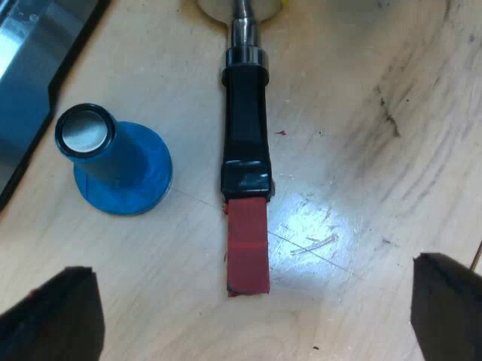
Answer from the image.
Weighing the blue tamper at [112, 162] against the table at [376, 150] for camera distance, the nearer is the blue tamper.
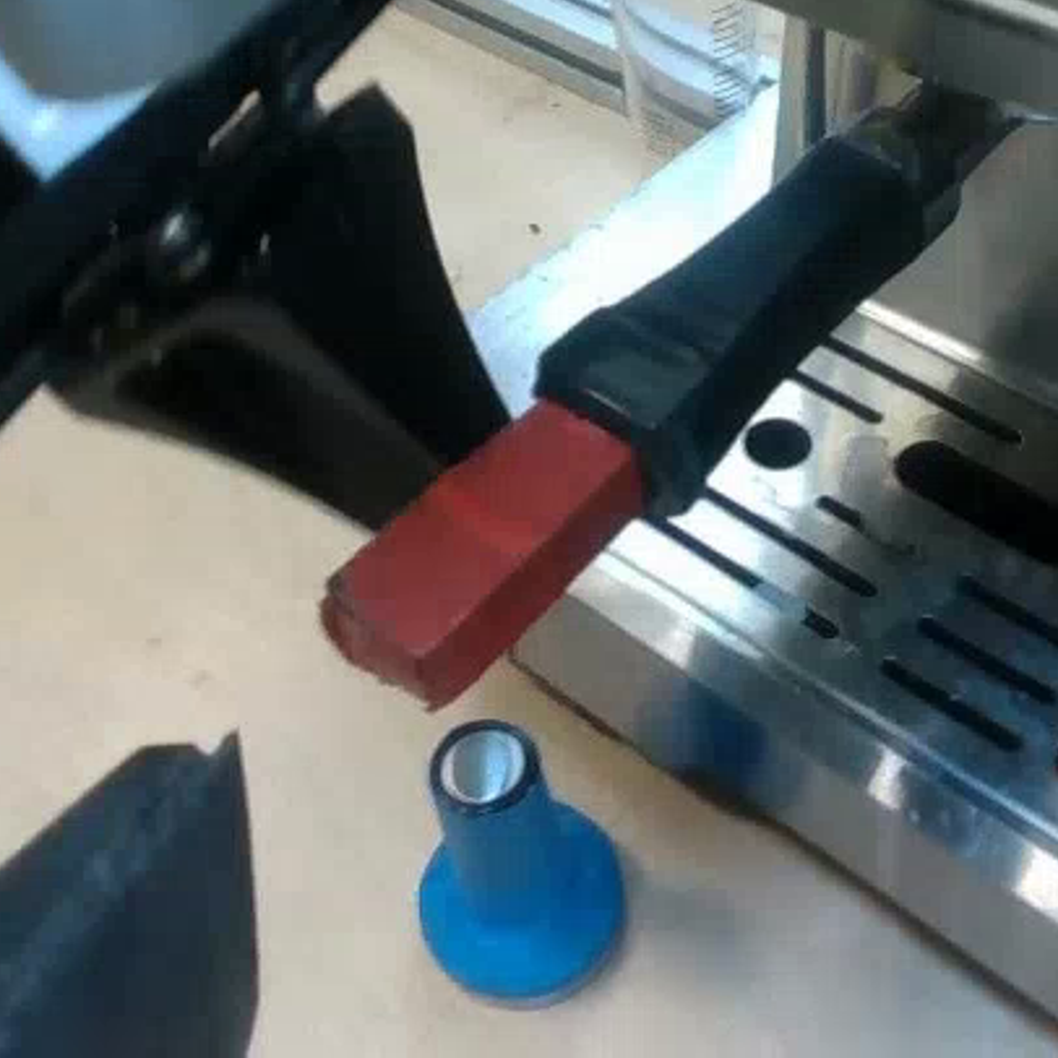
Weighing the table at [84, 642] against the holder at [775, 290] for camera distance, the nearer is the holder.
